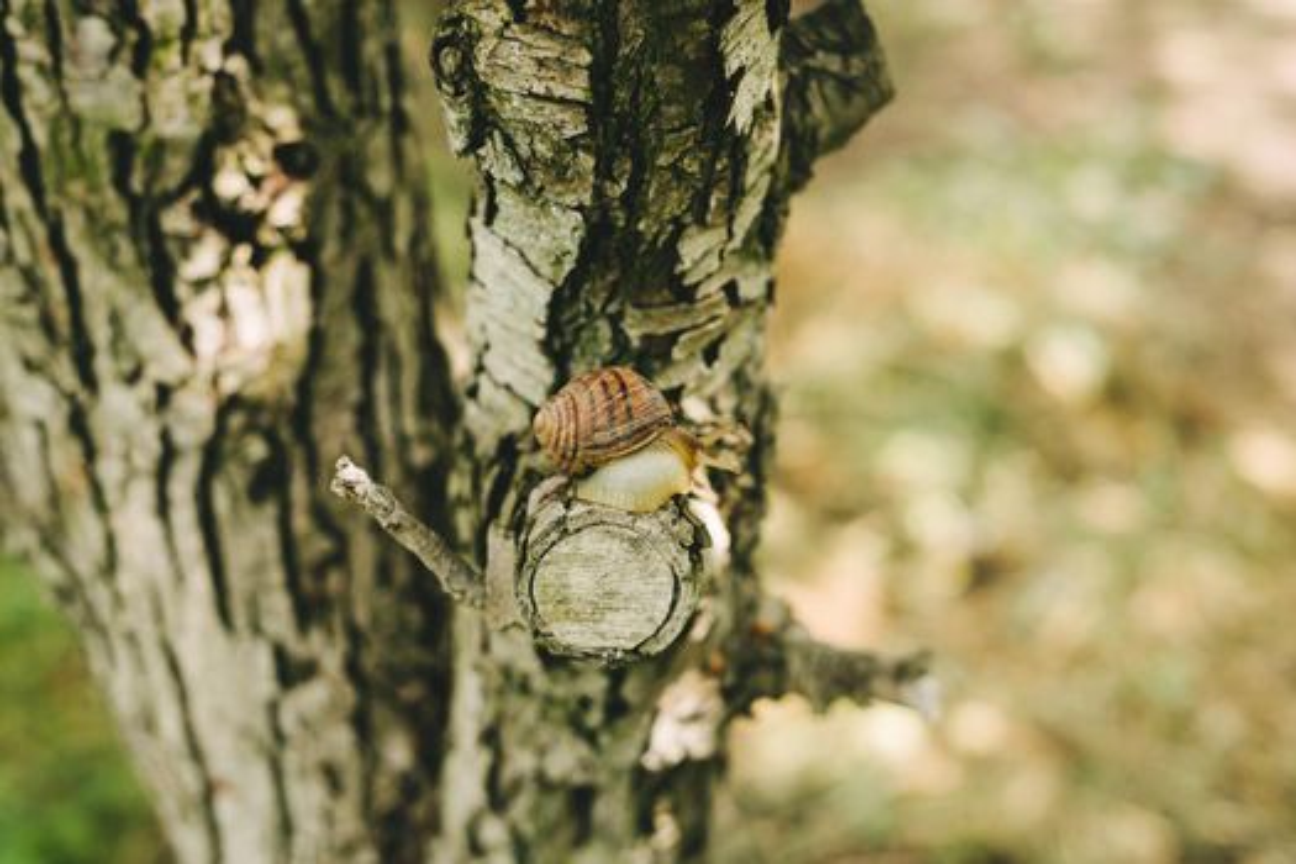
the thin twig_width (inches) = 0.3
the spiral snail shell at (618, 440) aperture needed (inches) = 1.3
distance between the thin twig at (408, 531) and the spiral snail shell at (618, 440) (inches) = 2.4
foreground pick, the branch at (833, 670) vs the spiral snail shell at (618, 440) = spiral snail shell
